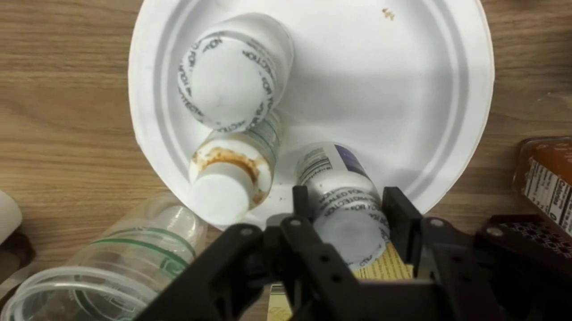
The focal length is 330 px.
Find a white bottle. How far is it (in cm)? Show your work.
Position in the image: (233, 162)
Edges: (192, 157), (273, 174)
Size in the image = sqrt((273 - 192)**2 + (174 - 157)**2) = 83 px
Physical size ~ 4.0 cm
Distance = focal length * physical size / size in the image = 330 * 4.0 / 83 = 15.9 cm
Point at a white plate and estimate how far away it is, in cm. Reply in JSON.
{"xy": [388, 95], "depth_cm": 21.2}
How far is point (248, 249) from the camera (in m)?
0.11
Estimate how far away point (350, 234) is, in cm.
15.1
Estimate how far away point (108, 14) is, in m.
0.20
